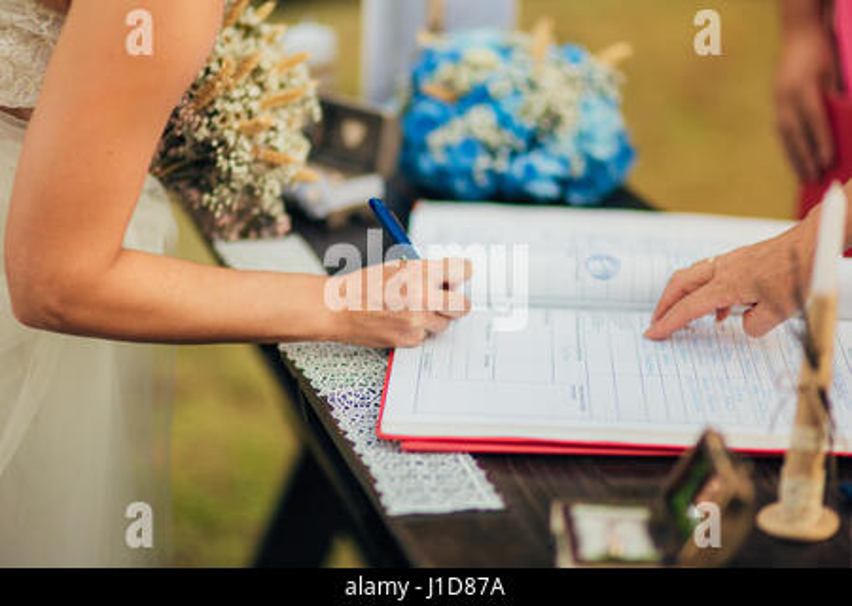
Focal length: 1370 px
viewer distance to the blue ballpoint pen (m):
1.185
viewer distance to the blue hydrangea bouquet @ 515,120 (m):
1.480
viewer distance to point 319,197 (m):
1.445
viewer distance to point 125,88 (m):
1.025
